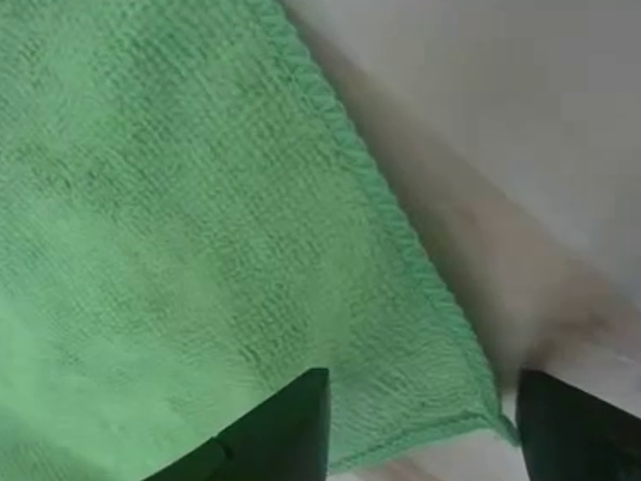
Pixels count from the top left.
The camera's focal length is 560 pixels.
lateral gap from the jaws to the green towel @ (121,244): Left by 2.5 inches
hand-cam up/down offset from the tool axis to the green towel: Up by 1.0 inches
fingertip approach distance the green towel: 0.7 inches
